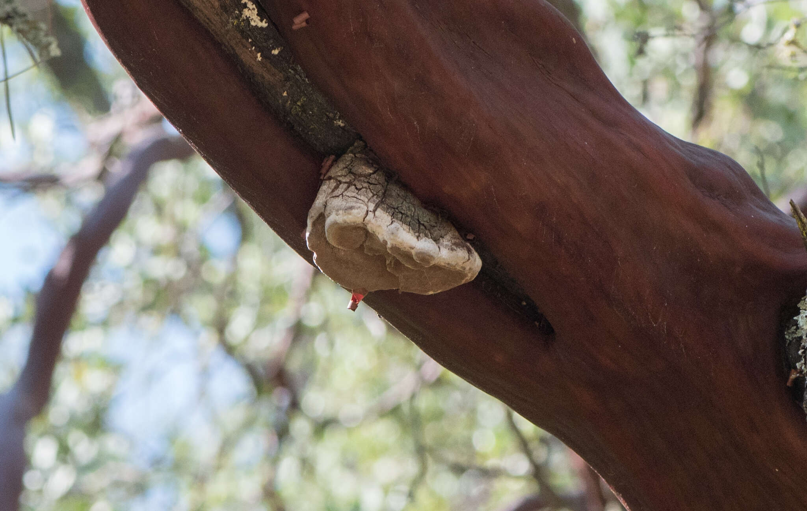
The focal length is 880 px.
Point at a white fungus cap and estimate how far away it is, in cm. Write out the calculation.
Position in the image: (383, 234)
Endpoints: (317, 193), (464, 282)
Apparent span = √((464 - 317)² + (282 - 193)²) = 172 px
Physical span ≈ 6.8 cm
Distance from the camera = focal length × physical span / apparent span = 880 × 6.8 / 172 = 34.8 cm
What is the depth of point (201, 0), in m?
0.342
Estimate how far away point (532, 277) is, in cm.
38.1
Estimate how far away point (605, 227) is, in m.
0.377
